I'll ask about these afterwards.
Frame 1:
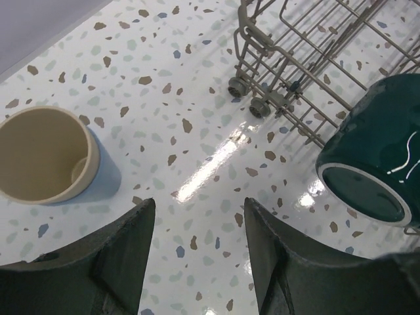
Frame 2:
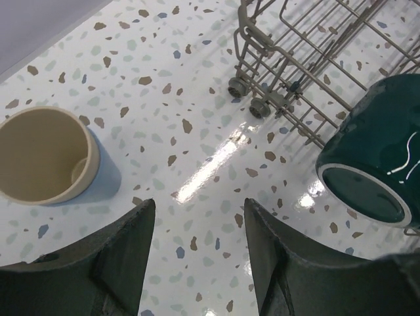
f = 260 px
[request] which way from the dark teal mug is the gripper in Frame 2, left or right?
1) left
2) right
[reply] 1) left
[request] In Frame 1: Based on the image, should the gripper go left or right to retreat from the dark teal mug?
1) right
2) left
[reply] 2) left
